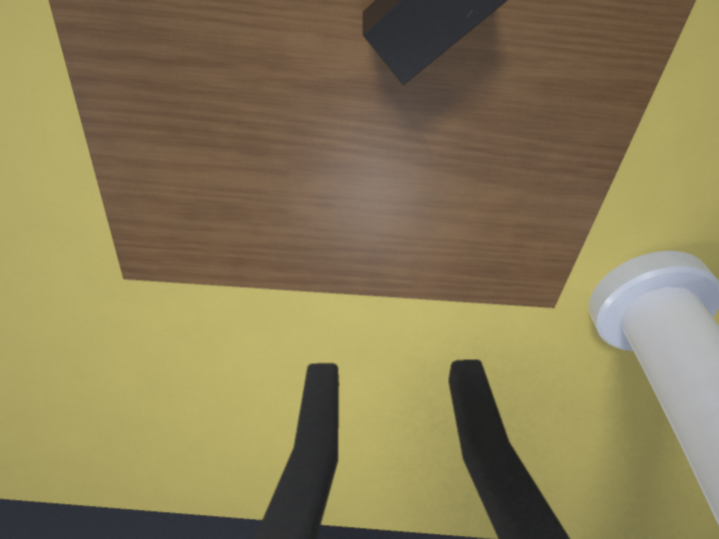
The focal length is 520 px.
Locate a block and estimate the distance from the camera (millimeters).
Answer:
(419, 30), 241 millimeters

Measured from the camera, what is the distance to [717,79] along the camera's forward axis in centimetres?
30.0

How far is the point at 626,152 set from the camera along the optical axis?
0.329 metres

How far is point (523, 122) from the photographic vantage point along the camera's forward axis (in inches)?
12.43

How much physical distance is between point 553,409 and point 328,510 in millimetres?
311

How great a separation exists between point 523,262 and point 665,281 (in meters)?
0.099

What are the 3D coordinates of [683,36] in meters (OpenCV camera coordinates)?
(0.178, -0.128, 0.285)

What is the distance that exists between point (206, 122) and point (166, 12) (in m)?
0.062

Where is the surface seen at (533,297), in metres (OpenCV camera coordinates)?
(0.138, 0.022, 0.409)

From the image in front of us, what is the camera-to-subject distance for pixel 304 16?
0.278 meters

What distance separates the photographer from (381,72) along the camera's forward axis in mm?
296

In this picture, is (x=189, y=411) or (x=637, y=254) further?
(x=189, y=411)

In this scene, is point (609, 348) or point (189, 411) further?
point (189, 411)

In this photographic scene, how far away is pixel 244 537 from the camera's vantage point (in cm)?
240.0

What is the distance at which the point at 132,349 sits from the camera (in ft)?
1.478

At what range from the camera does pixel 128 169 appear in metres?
0.337

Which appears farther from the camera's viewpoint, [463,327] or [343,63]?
[463,327]

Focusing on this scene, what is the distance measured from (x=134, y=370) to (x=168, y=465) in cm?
16.4
